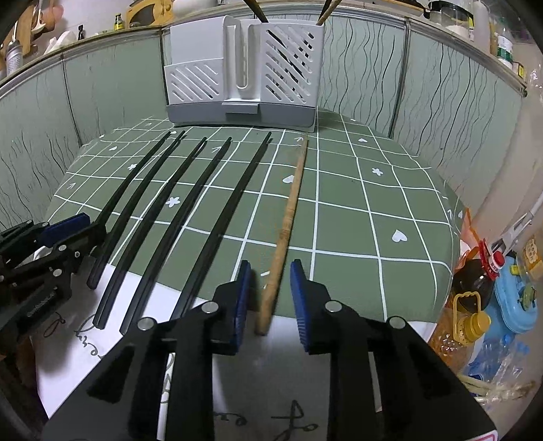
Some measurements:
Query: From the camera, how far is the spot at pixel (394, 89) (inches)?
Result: Approximately 16.8 in.
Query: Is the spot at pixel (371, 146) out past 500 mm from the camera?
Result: No.
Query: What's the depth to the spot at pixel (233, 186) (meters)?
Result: Approximately 0.188 m.
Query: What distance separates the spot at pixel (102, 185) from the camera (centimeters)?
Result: Approximately 19.2 cm.
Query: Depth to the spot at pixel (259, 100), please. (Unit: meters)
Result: Approximately 0.271 m.
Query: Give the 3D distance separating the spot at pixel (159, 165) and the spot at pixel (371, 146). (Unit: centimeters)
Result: Approximately 28.8 cm.
